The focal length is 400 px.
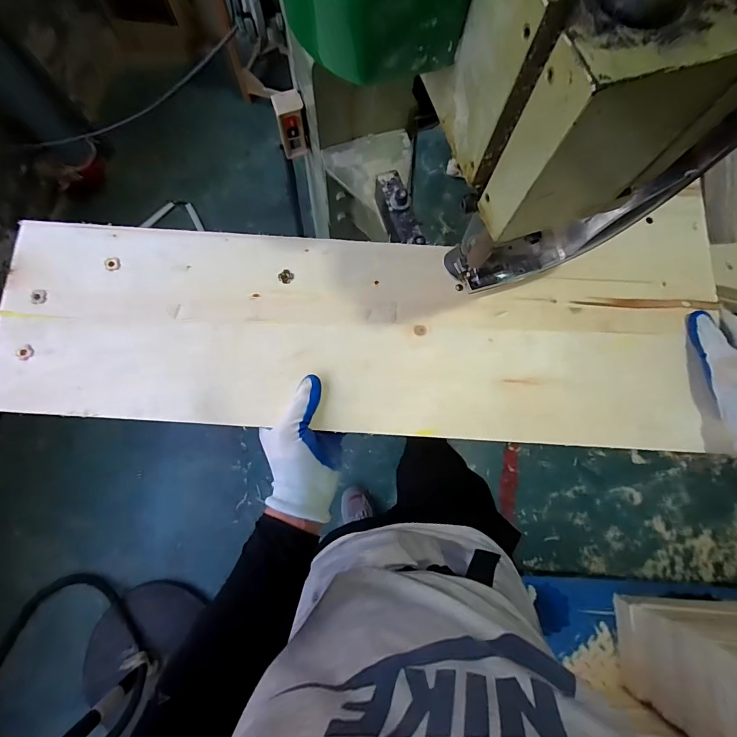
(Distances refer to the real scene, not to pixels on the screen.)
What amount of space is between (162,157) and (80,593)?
1.587 m

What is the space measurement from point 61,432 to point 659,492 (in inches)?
80.44

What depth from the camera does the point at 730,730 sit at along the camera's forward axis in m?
0.829

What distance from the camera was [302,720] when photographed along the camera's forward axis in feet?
0.817

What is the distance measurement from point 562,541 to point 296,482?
4.230 feet

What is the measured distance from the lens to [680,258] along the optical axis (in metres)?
0.493

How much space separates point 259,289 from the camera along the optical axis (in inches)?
17.78

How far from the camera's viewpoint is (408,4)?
20.9cm

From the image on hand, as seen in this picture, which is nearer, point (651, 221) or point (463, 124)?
point (463, 124)

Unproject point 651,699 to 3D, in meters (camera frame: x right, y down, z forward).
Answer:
(0.714, 0.835, 1.082)

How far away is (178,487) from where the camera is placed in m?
1.419

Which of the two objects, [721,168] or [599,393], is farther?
[721,168]

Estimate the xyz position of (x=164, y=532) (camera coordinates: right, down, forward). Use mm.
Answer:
(-707, 562, 1381)

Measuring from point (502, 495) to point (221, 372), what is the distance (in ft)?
3.979

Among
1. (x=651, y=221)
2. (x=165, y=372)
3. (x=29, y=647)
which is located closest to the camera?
(x=165, y=372)

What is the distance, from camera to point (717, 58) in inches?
6.58

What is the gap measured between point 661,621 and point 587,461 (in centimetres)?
48.9

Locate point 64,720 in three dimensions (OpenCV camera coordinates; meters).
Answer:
(-0.906, 1.043, 1.200)

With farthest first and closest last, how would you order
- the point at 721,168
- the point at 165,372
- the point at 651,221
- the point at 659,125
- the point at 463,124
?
the point at 721,168 > the point at 651,221 > the point at 165,372 > the point at 463,124 > the point at 659,125

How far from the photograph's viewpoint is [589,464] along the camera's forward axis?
4.689 feet

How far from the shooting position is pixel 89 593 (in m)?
1.283

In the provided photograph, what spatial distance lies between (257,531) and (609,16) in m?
0.434

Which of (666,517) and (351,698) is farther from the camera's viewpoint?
(666,517)
